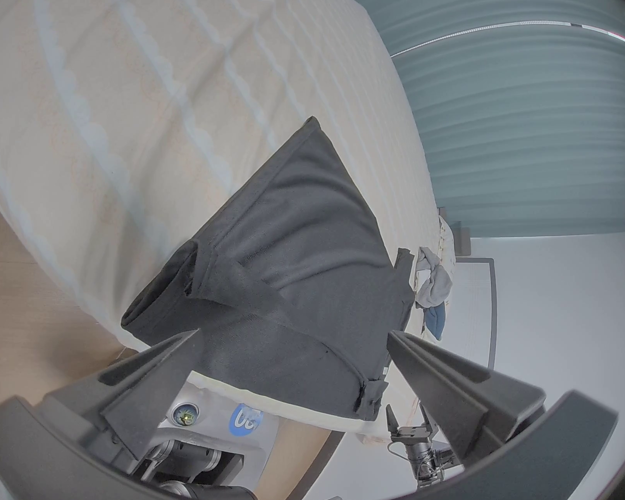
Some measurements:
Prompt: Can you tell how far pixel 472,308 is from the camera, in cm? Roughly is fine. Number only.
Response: 138

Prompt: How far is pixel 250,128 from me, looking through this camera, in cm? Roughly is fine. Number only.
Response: 17

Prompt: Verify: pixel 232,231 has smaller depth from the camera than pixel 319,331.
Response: yes

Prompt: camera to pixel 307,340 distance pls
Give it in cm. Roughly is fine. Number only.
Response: 23

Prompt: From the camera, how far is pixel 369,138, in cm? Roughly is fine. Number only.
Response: 40

